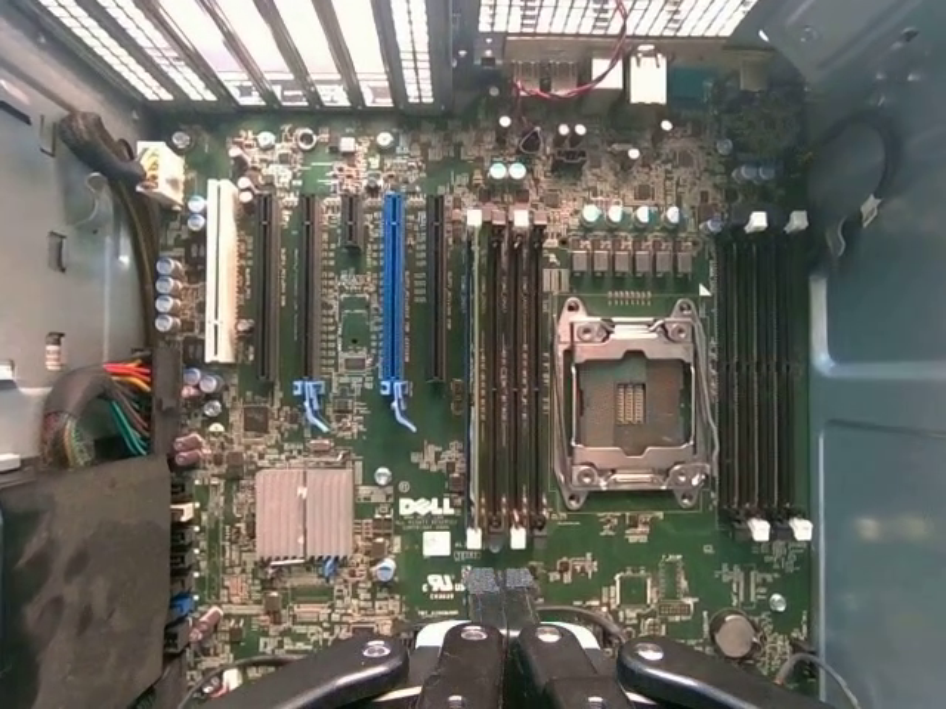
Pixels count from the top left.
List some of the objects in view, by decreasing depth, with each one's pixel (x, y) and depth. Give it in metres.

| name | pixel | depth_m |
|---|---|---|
| black PCIe slot | [726, 275] | 0.288 |
| green computer motherboard | [525, 334] | 0.285 |
| black PCIe slot | [492, 471] | 0.281 |
| black PCIe slot | [516, 491] | 0.281 |
| black PCIe slot | [436, 244] | 0.280 |
| black RAM slot | [352, 232] | 0.277 |
| black PCIe slot | [309, 266] | 0.277 |
| black PCIe slot | [268, 228] | 0.276 |
| blue PCIe slot | [393, 386] | 0.275 |
| white PCI slot | [222, 195] | 0.271 |
| multicolored wire bundle | [124, 386] | 0.248 |

